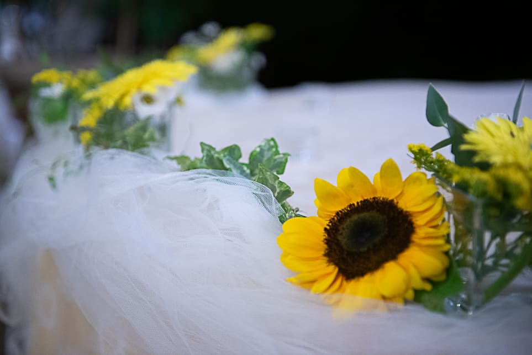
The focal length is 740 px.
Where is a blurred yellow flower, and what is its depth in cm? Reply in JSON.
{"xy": [130, 88], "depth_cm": 66.1}
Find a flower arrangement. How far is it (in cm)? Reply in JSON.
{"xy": [133, 106], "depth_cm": 68.3}
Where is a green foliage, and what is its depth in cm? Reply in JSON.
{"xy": [250, 170], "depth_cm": 57.6}
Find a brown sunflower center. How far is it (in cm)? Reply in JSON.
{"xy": [367, 236], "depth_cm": 48.3}
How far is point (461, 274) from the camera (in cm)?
47.6
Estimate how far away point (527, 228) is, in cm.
44.9
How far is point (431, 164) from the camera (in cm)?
49.5
